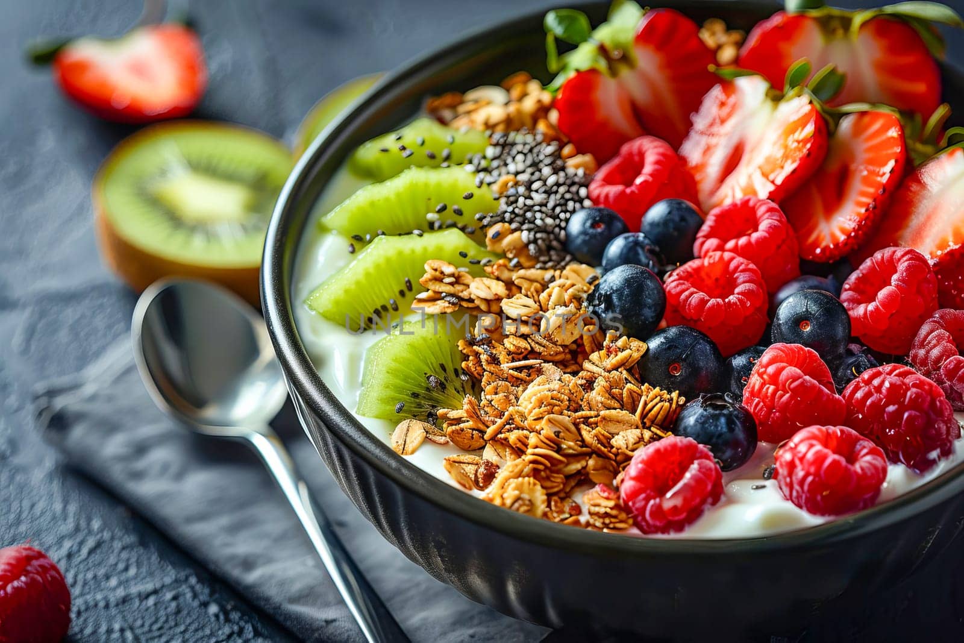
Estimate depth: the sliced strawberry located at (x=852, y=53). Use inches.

11.6 inches

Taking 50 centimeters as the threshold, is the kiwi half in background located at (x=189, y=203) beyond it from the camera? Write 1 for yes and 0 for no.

0

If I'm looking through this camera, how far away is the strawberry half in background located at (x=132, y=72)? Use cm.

39.1 centimeters

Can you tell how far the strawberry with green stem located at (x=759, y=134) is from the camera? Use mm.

289 millimeters

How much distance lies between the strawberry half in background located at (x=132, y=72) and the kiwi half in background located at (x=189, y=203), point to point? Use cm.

5.1 centimeters

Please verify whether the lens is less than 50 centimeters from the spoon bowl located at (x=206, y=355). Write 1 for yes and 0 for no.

1

